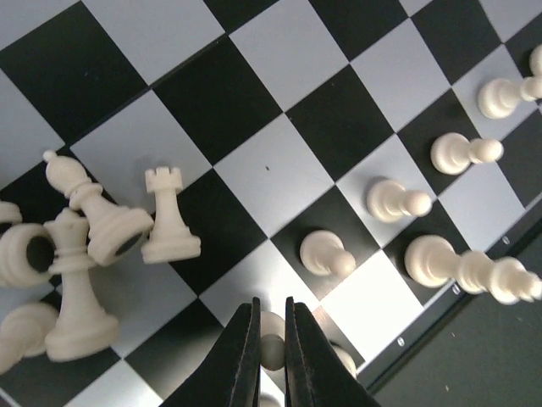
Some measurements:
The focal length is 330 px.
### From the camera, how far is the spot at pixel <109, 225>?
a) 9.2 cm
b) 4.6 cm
a

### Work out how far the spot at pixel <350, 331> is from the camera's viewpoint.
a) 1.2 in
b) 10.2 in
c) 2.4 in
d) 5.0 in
d

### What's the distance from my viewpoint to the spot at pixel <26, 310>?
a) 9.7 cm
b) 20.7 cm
a

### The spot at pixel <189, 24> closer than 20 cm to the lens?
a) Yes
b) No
a

